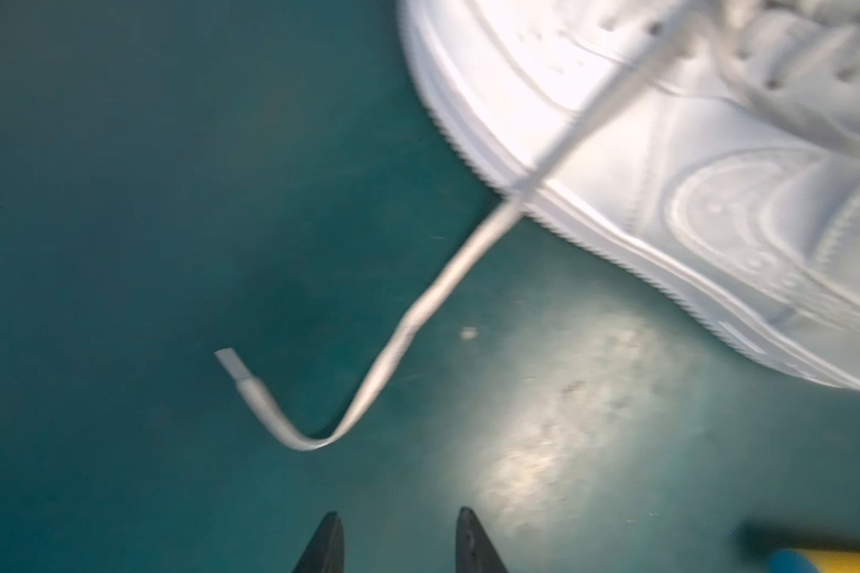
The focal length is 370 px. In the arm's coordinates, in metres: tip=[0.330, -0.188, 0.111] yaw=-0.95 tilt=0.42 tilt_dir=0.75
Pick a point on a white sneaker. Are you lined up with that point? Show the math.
White sneaker: pixel (747, 186)
Going straight down, the gripper lands at: (403, 409)
Error right in the image ≈ 0.113 m
Error up in the image ≈ 0.090 m
Image right, in the arm's axes = (cos(yaw), sin(yaw)) = (cos(-0.95), sin(-0.95)) = (0.582, -0.813)
Image up, in the arm's axes = (-sin(yaw), cos(yaw)) = (0.813, 0.582)
Move = error right · image right + error up · image up = 0.113 · (0.582, -0.813) + 0.090 · (0.813, 0.582) = (0.139, -0.039) m
Goal = tip + move = (0.330, -0.188) + (0.139, -0.039) = (0.469, -0.227) m
Distance to move = √(0.139² + (-0.039)²) = 0.144 m
Lined up (within 0.02 m)? 0.144 ≥ 0.02, so no
